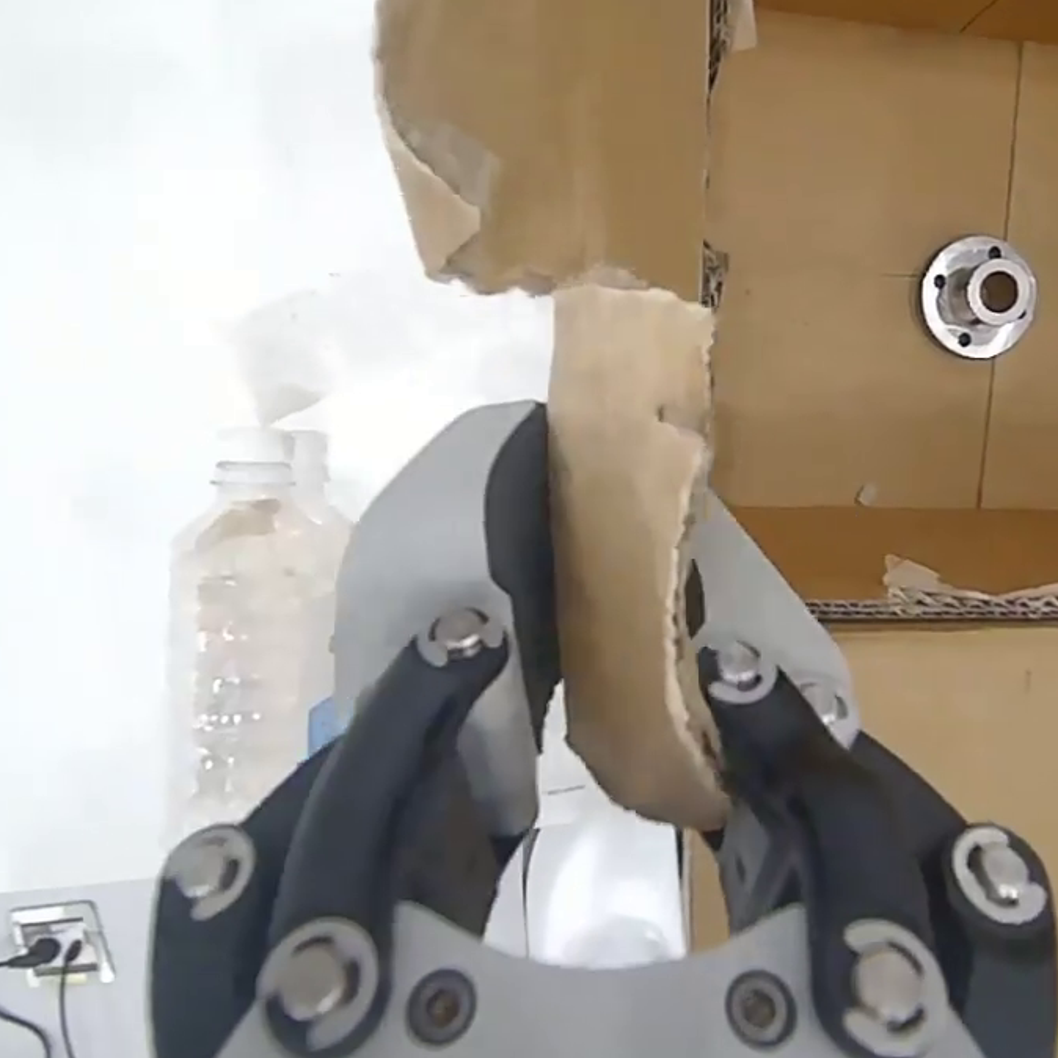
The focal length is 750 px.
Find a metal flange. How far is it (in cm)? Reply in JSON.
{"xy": [974, 291], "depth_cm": 33.5}
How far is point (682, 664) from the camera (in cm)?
9.1
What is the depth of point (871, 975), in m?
0.059
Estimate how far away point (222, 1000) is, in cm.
6.2
